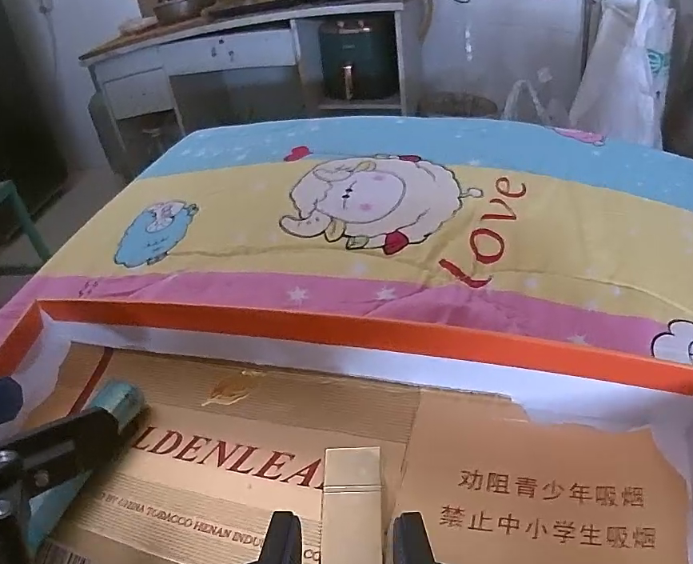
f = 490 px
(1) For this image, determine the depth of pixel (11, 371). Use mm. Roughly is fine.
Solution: 194
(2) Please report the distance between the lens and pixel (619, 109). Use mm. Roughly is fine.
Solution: 1097
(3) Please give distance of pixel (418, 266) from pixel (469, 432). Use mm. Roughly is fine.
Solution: 100
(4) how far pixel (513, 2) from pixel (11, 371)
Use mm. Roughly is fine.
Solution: 1930
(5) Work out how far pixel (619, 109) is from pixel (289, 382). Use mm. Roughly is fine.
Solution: 1272
